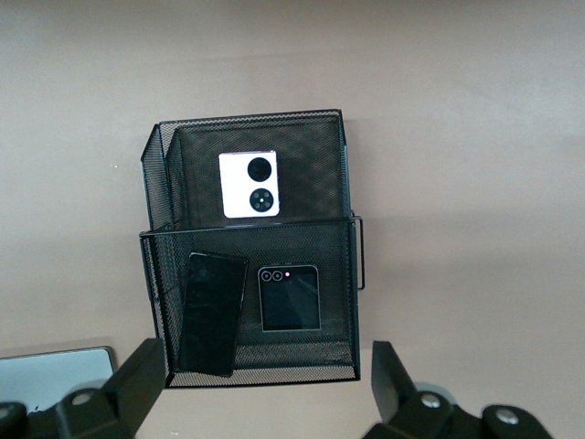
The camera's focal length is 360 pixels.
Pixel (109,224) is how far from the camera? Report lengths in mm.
563

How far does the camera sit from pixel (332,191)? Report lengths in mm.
541

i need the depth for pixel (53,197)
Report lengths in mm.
558

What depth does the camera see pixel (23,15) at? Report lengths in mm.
516

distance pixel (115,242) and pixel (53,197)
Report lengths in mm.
121

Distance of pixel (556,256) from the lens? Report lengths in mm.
548

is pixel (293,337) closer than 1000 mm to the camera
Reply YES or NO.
YES

